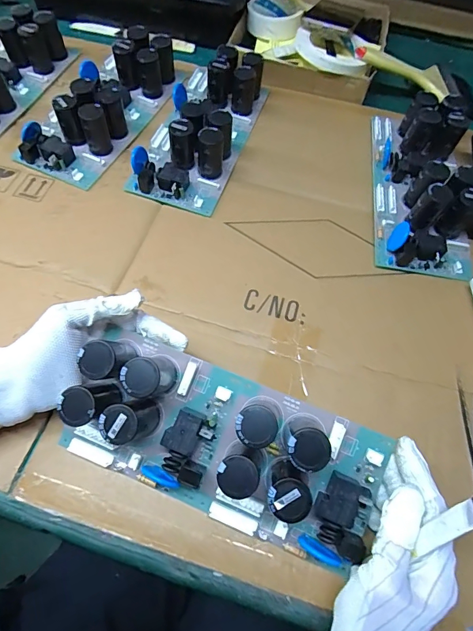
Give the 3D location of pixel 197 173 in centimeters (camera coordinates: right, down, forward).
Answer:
(-4.9, -17.9, 48.5)

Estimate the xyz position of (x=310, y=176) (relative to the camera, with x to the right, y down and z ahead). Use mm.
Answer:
(97, -183, 505)

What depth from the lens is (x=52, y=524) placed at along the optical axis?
313 millimetres

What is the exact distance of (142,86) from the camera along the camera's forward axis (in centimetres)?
54.0

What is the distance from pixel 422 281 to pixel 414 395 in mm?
131

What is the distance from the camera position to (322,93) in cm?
56.5

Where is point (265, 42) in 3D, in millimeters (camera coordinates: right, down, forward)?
(47, -435, 615)

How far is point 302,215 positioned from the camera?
0.47 meters

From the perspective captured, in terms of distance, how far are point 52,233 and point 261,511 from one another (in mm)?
362

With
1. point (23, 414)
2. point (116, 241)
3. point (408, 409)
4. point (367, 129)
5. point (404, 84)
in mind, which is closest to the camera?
point (23, 414)

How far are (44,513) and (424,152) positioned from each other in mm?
582

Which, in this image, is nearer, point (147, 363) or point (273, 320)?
point (147, 363)

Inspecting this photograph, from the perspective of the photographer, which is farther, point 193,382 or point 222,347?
point 222,347

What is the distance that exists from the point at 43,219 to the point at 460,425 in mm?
489

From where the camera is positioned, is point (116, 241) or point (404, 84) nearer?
point (116, 241)

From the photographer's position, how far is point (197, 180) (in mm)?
479

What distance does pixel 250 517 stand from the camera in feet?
1.00

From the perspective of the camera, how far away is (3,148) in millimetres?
487

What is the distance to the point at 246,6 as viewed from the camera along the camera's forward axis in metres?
0.61

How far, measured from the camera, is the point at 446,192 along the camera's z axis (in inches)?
16.54

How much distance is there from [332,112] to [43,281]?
45.8 centimetres

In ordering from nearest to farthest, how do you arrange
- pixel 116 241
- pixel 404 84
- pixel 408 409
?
pixel 408 409 < pixel 116 241 < pixel 404 84

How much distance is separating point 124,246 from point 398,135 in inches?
15.82
